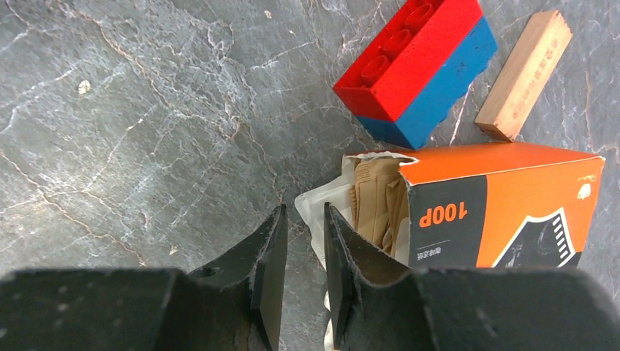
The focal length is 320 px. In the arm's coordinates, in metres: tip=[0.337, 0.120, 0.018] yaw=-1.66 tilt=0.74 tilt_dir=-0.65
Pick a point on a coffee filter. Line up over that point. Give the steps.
Coffee filter: at (314, 219)
Spot straight below the gripper: (300, 208)
Offset right in the image ≈ 0.007 m
Offset up in the image ≈ -0.006 m
Image right, in the arm's axes = (cos(yaw), sin(yaw)) = (cos(-1.66), sin(-1.66)) = (-0.089, -0.996)
Image up, in the arm's axes = (-sin(yaw), cos(yaw)) = (0.996, -0.089)
Move = offset right × image right + offset up × image up = 0.007 × (-0.089, -0.996) + (-0.006) × (0.996, -0.089) = (-0.007, -0.006) m
Goal = tip + move = (0.337, 0.120) + (-0.007, -0.006) = (0.330, 0.114) m
Length of the move = √((-0.007)² + (-0.006)²) = 0.009 m
Lined up to begin with (within 0.02 m)? 0.009 < 0.02, so yes
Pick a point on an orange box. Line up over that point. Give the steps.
Orange box: at (512, 197)
Spot straight below the gripper: (300, 208)
Offset right in the image ≈ 0.083 m
Offset up in the image ≈ 0.008 m
Image right, in the arm's axes = (cos(yaw), sin(yaw)) = (cos(-1.66), sin(-1.66)) = (-0.089, -0.996)
Image up, in the arm's axes = (-sin(yaw), cos(yaw)) = (0.996, -0.089)
Move = offset right × image right + offset up × image up = 0.083 × (-0.089, -0.996) + 0.008 × (0.996, -0.089) = (0.001, -0.083) m
Goal = tip + move = (0.337, 0.120) + (0.001, -0.083) = (0.338, 0.037) m
Length of the move = √(0.001² + (-0.083)²) = 0.083 m
Lined up to begin with (within 0.02 m)? 0.083 ≥ 0.02, so no
